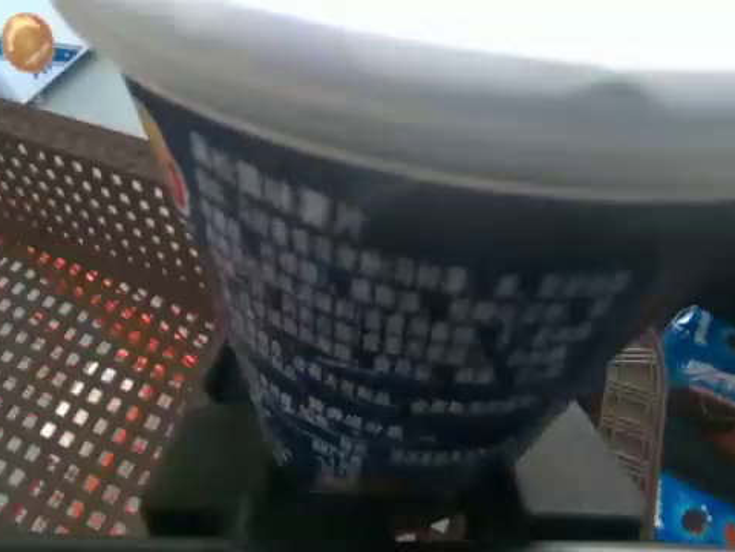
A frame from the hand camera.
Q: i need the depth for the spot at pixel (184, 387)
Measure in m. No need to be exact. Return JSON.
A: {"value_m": 0.24}
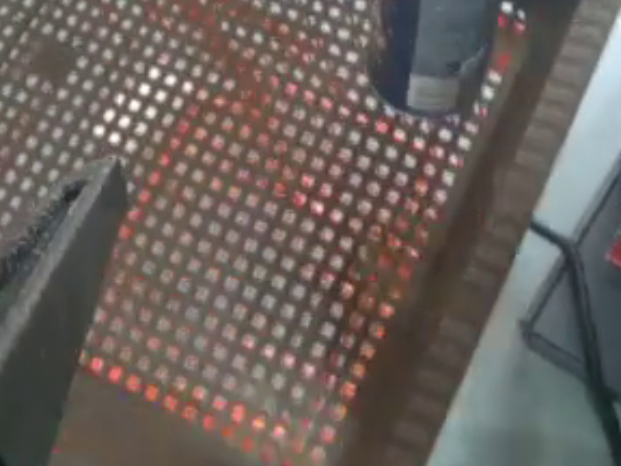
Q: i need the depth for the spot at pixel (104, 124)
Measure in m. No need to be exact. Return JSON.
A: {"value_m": 0.41}
